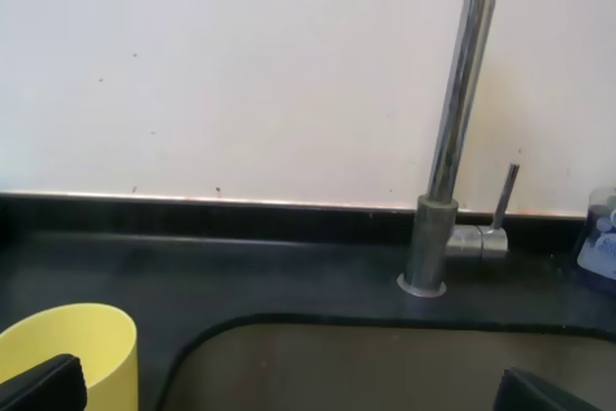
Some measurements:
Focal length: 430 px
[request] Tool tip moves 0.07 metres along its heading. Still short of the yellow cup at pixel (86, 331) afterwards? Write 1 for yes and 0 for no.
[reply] 1
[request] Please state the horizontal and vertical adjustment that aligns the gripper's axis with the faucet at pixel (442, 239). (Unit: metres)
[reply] 0.132 metres to the right / 0.114 metres down
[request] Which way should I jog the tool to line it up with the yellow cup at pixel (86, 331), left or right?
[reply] left
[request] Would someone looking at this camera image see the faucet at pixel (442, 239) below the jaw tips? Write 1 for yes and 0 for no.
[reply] 0
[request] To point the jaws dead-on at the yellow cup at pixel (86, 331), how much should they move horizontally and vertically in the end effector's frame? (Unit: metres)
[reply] 0.129 metres to the left / 0.098 metres down
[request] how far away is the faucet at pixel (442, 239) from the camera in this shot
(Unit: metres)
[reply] 0.394 metres
